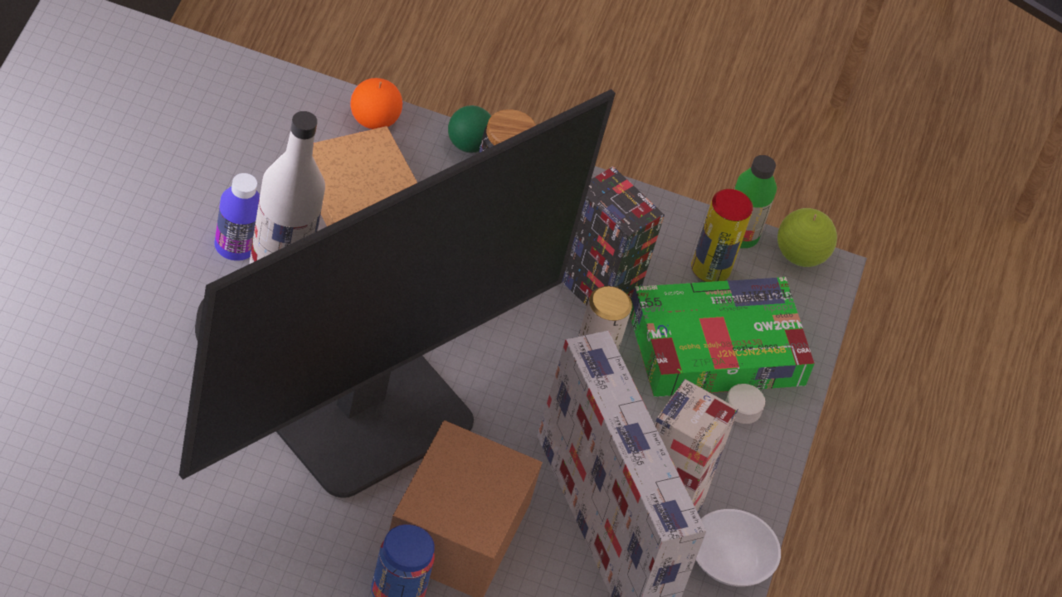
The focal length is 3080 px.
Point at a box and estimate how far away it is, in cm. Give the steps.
Location: (720, 335)
Opposite edges: (637, 342), (803, 330)
Size in pixels = sqrt((803 - 637)^2 + (342 - 330)^2) = 166 px
True size ≈ 21.1 cm
Distance = focal length * true size / size in pixels = 3080 * 21.1 / 166 = 391.5 cm
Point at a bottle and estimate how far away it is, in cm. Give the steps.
Location: (289, 192)
Opposite edges: (262, 184), (324, 194)
Size in pixels = sqrt((324 - 262)^2 + (194 - 184)^2) = 63 px
True size ≈ 7.4 cm
Distance = focal length * true size / size in pixels = 3080 * 7.4 / 63 = 361.8 cm
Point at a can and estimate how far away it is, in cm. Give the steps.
Location: (722, 235)
Opposite edges: (702, 229), (741, 242)
Size in pixels = sqrt((741 - 702)^2 + (242 - 229)^2) = 41 px
True size ≈ 5.3 cm
Distance = focal length * true size / size in pixels = 3080 * 5.3 / 41 = 398.1 cm
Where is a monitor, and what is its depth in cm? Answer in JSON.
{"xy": [384, 306], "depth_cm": 354.9}
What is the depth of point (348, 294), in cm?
347.2
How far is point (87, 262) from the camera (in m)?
3.814
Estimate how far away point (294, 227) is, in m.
3.711
